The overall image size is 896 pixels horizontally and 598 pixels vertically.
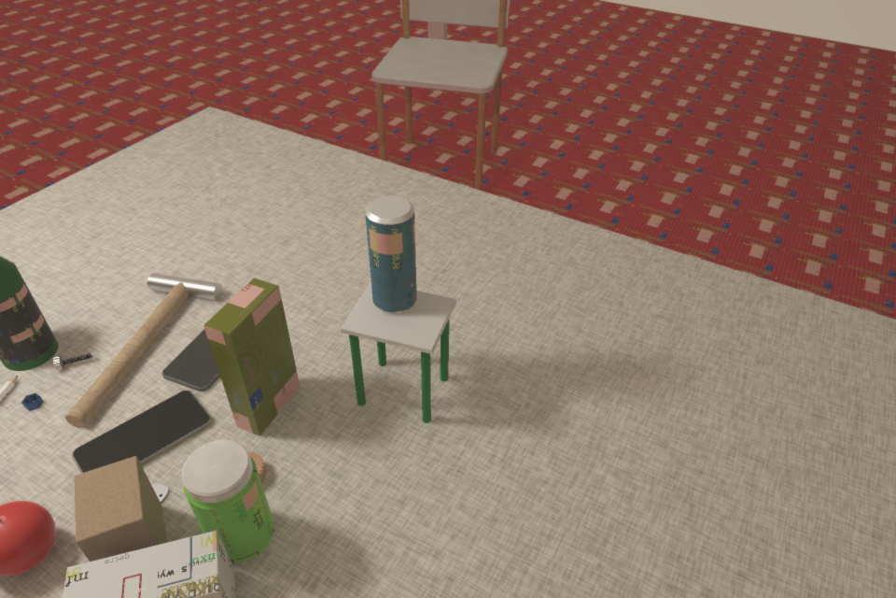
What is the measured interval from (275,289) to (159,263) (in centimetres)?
42.0

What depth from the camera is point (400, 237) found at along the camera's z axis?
2.249 ft

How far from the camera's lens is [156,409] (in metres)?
0.81

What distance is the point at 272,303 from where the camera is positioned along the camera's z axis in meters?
0.73

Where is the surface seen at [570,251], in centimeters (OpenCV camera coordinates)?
(20.8, -8.0, 108.6)

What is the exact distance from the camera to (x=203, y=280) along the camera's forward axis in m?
0.98

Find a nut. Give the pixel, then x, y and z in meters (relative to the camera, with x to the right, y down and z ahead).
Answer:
(31,399), at (-0.537, 0.129, 0.826)

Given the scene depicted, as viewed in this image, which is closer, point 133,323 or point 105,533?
point 105,533

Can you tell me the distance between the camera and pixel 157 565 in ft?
1.92

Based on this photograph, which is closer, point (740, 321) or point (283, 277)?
point (740, 321)

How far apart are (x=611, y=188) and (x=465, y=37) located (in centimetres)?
180.0

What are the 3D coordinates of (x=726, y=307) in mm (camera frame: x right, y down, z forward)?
(427, 14, 983)

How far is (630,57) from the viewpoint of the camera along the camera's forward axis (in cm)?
366.9

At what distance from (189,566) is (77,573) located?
0.10 m

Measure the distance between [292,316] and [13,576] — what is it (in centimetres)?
44.9

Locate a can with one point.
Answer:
(392, 253)

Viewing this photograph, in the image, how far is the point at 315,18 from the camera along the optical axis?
4.11m

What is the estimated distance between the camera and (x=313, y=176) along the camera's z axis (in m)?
1.26
